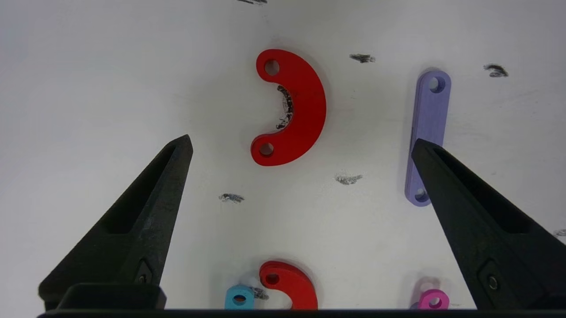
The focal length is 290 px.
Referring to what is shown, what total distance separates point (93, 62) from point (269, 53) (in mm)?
112

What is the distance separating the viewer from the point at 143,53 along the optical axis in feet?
0.581

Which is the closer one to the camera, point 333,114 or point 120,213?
point 120,213

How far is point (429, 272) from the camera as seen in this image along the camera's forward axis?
21.0cm

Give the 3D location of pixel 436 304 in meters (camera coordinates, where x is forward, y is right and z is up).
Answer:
(0.206, 0.114, -0.108)

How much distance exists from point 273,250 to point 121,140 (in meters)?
0.129

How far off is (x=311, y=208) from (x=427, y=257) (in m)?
0.095

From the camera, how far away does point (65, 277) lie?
0.212ft

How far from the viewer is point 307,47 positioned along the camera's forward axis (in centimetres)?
17.7

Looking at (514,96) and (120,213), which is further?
(514,96)

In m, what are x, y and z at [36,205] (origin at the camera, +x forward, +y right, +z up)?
(0.197, -0.170, -0.034)

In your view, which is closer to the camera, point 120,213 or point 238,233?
point 120,213

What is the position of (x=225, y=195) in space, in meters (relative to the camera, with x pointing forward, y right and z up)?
(0.195, -0.037, -0.026)

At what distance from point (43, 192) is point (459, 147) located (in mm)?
286

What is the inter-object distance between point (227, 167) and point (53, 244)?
0.140 meters

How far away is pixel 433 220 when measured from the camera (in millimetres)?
202

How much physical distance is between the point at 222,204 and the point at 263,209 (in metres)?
0.029

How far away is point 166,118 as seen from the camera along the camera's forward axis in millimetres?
185

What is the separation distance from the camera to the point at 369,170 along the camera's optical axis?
193 millimetres

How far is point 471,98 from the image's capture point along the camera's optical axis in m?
0.184

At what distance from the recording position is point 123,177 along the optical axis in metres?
0.193
